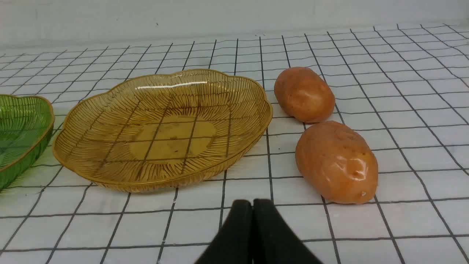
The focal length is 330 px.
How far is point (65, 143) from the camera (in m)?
0.38
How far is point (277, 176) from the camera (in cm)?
35.1
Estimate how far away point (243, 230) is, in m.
0.09
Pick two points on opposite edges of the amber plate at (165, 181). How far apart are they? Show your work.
Actual size ≈ 24.2 cm
Edge pixels: (52, 147), (272, 114)
Apparent size = √((272 - 52)² + (147 - 114)²) = 222 px
